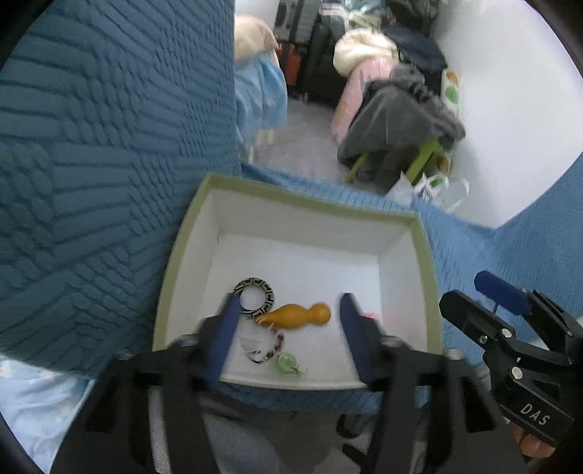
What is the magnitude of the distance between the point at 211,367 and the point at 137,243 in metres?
0.11

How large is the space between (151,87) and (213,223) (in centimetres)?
17.7

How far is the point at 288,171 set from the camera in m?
1.01

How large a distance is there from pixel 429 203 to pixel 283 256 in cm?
36.4

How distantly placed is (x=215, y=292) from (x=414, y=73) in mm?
997

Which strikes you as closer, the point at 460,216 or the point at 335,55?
the point at 460,216

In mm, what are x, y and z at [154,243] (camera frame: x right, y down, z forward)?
(-105, 2, 153)

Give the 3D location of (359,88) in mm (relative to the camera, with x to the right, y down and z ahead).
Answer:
(345, -747, 878)

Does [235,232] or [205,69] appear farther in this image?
[235,232]

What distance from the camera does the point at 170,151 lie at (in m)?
0.15

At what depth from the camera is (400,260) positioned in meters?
0.26

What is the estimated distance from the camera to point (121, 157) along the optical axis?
101 mm

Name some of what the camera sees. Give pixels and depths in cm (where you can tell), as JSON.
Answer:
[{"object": "red bead bracelet", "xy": [263, 346]}, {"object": "patterned ring", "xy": [254, 293]}, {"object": "orange gourd pendant", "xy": [297, 316], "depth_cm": 24.1}]

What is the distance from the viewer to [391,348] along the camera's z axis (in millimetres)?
70

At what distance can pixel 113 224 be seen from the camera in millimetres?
104

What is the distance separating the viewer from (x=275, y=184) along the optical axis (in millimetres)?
363

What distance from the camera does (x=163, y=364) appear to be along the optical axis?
61mm
